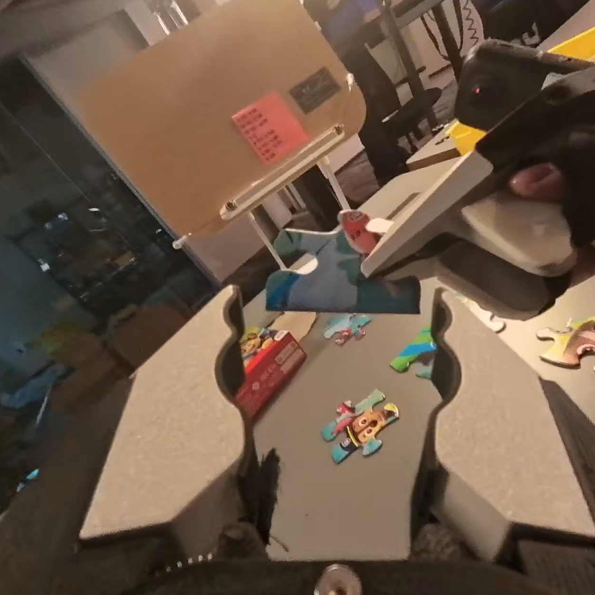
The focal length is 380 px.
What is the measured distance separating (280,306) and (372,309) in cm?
3.7

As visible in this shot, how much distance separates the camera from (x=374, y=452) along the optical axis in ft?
0.866

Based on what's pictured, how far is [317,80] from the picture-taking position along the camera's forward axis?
1.917ft

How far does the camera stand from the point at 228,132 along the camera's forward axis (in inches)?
22.07

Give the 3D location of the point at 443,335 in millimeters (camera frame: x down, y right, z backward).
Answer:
(11, 41, -102)

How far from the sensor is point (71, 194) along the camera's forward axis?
4.180m

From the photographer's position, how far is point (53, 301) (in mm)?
4314

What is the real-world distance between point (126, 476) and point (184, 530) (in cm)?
1.6

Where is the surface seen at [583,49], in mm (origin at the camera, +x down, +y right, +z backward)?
(-316, 371, -482)

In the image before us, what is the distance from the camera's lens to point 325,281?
152 millimetres

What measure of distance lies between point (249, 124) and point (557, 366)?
49.4cm

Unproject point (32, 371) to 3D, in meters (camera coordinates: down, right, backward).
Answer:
(0.789, -2.615, -4.182)

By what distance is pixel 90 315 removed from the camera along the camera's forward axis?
13.982 ft

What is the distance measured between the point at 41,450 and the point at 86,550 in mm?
3872

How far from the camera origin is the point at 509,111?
0.731ft

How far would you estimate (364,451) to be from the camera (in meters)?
0.268
